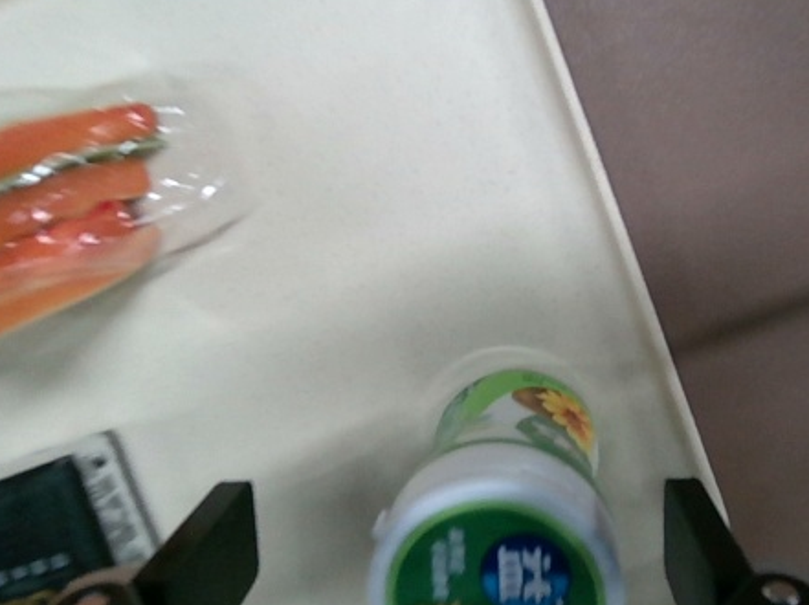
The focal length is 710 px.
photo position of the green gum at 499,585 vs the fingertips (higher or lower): Lower
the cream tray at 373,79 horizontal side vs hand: Left
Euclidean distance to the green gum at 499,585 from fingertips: 2 centimetres
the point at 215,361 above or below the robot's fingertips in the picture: Above
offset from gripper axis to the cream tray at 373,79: 3 centimetres to the left; 10 centimetres up
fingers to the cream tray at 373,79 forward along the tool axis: 7 centimetres
